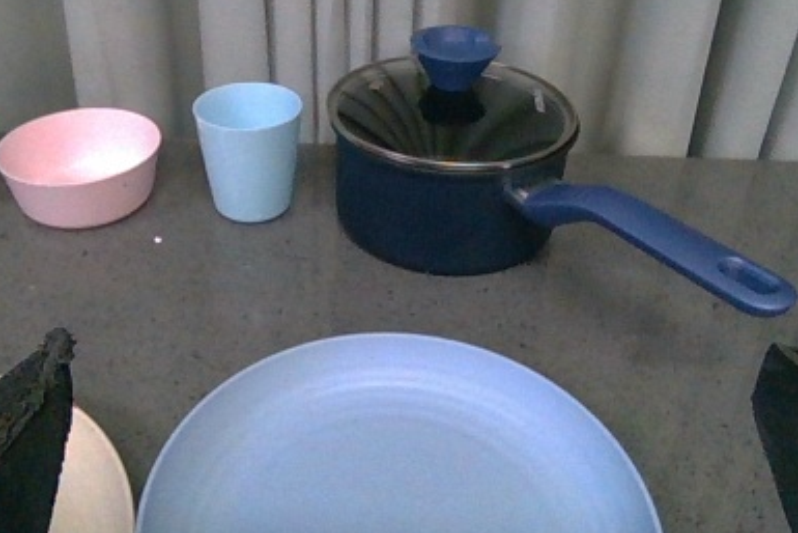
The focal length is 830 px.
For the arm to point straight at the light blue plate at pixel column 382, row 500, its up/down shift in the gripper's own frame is 25.1 cm down.
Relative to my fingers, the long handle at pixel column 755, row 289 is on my right.
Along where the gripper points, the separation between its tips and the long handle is 22.4 cm.
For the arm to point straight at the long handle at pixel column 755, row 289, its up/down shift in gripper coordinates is 15.8 cm down.
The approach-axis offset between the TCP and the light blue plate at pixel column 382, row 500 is 18.4 cm.
